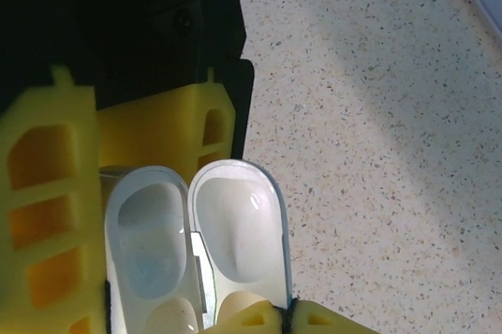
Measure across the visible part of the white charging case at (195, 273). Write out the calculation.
Actual size ≈ 3.8 cm
Edges: (109, 279), (289, 268)
Size in the image = sqrt((289 - 109)^2 + (279 - 268)^2) = 180 px
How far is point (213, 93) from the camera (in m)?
0.089
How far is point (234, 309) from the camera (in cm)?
8.7
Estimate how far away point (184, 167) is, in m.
0.089
